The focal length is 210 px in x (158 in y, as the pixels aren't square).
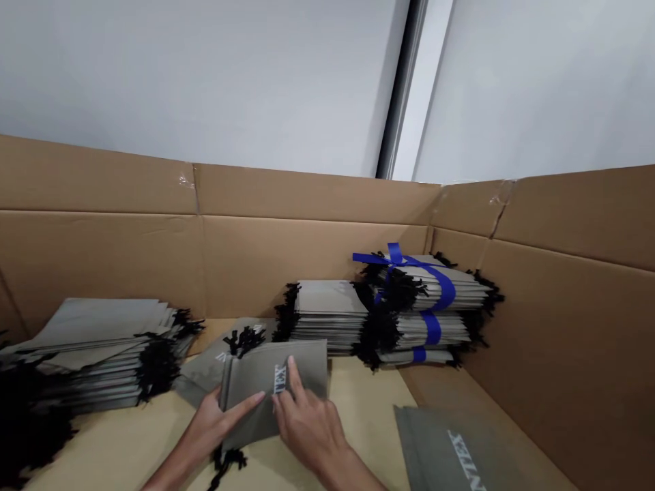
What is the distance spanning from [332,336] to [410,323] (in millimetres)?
196

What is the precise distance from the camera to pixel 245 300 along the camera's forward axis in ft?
2.32

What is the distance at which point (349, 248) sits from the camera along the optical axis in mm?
710

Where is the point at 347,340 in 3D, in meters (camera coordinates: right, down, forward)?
(0.051, 0.318, 0.544)

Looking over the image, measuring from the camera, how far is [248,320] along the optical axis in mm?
725

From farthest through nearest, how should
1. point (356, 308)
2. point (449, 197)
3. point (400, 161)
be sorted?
1. point (400, 161)
2. point (449, 197)
3. point (356, 308)

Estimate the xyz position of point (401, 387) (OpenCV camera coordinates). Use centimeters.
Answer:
(16.9, 43.0, 48.9)

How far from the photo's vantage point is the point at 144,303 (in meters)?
0.60

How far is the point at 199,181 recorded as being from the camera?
56.9 cm

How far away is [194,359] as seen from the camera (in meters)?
0.54

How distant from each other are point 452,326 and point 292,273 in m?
0.47

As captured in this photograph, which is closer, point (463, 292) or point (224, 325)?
point (463, 292)

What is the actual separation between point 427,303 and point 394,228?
1.141ft

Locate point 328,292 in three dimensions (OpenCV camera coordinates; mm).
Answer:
(2, 187, 643)

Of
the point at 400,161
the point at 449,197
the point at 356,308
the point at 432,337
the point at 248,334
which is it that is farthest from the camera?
the point at 400,161

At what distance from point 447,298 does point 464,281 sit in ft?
0.25

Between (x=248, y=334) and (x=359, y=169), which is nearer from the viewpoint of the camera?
(x=248, y=334)

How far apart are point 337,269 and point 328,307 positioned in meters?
0.20

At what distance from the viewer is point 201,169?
556 mm

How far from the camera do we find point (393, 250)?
62.3 cm

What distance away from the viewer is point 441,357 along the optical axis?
1.717ft

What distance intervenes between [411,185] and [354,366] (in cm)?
67.9

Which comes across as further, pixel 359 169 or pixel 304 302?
pixel 359 169
